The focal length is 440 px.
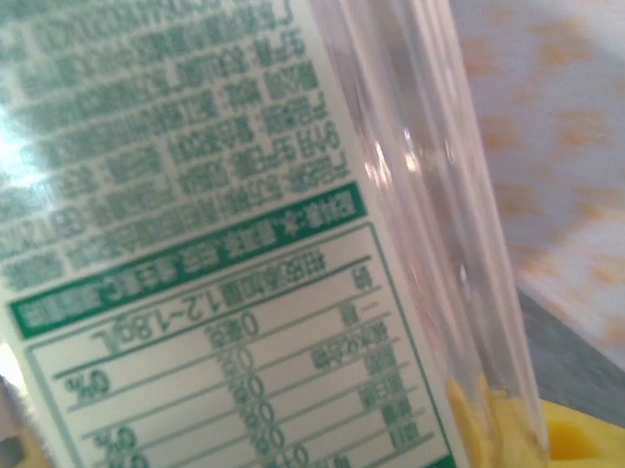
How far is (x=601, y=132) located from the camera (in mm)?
452

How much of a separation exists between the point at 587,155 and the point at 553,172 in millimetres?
43

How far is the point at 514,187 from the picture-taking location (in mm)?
555

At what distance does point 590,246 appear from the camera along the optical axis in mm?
525

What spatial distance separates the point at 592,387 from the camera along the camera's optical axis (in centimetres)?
53.7

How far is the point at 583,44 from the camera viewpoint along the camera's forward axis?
42.2cm

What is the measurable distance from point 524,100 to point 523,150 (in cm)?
6.2

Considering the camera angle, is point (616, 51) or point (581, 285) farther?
point (581, 285)

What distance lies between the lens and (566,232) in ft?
1.763

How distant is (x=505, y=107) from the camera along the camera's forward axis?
50.9 cm

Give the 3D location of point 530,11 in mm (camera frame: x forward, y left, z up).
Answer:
(440, -224, 230)

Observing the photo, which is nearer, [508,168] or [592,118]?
[592,118]

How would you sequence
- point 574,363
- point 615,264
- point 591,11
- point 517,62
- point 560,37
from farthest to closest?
1. point 574,363
2. point 615,264
3. point 517,62
4. point 560,37
5. point 591,11

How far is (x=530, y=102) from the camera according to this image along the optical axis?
487 millimetres

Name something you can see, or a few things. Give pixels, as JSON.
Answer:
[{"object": "sixth bottle", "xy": [197, 243]}]

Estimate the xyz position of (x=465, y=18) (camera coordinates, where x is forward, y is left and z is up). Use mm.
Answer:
(487, -174, 245)

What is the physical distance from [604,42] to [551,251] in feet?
0.859

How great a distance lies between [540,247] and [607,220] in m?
0.095
